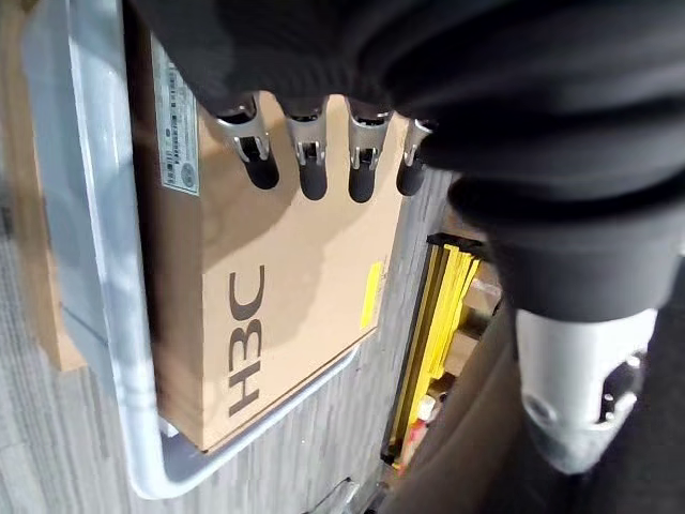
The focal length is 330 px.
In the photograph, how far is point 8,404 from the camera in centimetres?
62.2

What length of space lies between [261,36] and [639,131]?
0.068m

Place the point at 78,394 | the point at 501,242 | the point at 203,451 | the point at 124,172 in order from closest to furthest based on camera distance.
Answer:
the point at 501,242 < the point at 124,172 < the point at 203,451 < the point at 78,394

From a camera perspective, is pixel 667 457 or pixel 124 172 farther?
pixel 124 172

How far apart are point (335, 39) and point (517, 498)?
0.141 m

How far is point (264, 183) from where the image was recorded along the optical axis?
0.541ft

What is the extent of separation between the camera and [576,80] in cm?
4.3

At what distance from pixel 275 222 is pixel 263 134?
0.158m

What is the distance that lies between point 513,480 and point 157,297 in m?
0.277

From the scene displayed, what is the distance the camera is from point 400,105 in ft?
0.219

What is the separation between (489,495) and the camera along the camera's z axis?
117mm

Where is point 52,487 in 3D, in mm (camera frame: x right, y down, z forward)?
(-668, 475, 739)

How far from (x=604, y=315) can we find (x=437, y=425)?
0.120 metres

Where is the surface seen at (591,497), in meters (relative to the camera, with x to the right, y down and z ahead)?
(0.075, 0.069, 0.103)

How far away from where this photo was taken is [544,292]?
0.067 m

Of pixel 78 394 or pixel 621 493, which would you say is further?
pixel 78 394

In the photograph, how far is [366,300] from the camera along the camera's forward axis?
490mm

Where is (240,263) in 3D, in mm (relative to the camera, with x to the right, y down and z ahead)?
(-89, -10, 269)

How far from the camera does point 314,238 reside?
1.122 feet

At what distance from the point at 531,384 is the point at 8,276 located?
0.790 meters

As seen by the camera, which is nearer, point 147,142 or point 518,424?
point 518,424

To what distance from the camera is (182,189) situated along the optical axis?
23.1cm

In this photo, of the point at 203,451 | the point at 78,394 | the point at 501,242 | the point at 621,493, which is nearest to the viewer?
the point at 501,242
